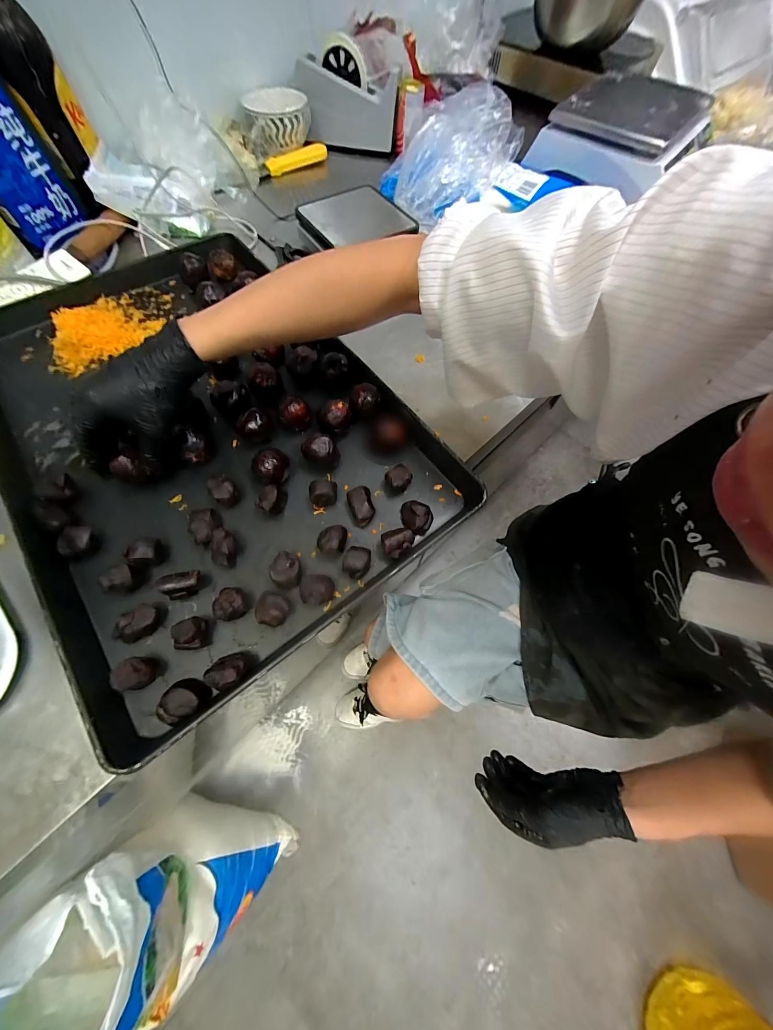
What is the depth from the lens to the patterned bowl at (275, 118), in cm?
64.1
